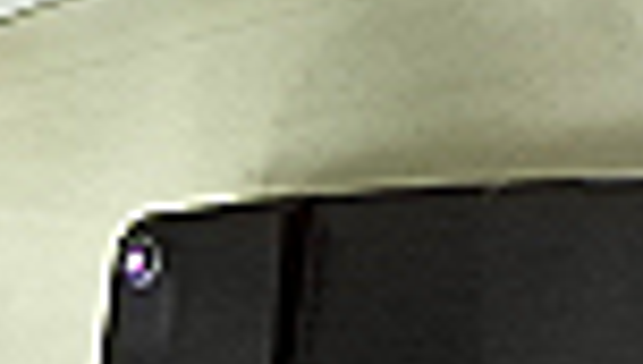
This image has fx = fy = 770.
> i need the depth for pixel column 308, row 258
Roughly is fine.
77 cm.
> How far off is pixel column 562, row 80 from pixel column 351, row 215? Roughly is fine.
32 cm.
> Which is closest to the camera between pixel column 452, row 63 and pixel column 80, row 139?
Pixel column 452, row 63.
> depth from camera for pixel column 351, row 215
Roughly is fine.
77 cm.
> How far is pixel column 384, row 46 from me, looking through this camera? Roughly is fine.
103 cm.
